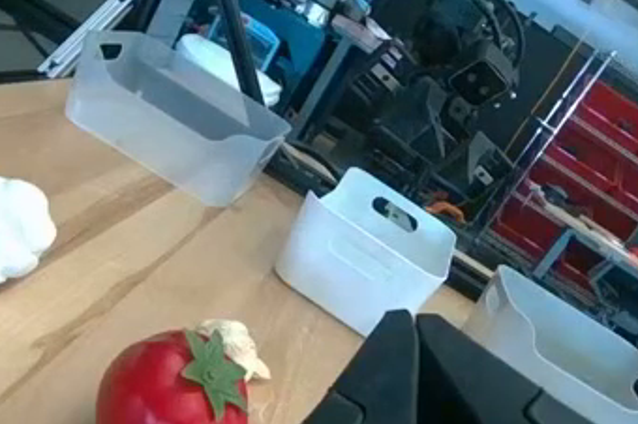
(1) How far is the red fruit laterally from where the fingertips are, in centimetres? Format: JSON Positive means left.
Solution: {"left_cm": 8.8}
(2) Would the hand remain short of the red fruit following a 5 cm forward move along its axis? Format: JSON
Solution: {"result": true}
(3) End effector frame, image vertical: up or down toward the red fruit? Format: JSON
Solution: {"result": "down"}
